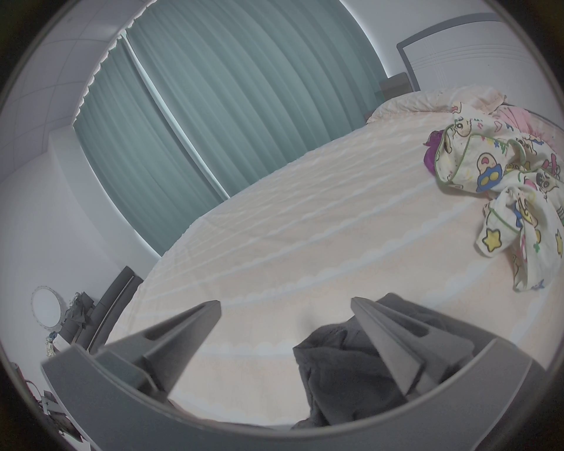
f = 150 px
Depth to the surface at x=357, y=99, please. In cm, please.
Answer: 95.5 centimetres
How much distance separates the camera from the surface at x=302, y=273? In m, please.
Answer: 0.201 metres
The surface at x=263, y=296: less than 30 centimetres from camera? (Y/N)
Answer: Y
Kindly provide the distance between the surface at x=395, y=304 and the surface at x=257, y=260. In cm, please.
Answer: 22.7 centimetres
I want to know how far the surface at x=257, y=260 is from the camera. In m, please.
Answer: 0.280 metres
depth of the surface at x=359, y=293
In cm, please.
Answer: 13.8 centimetres
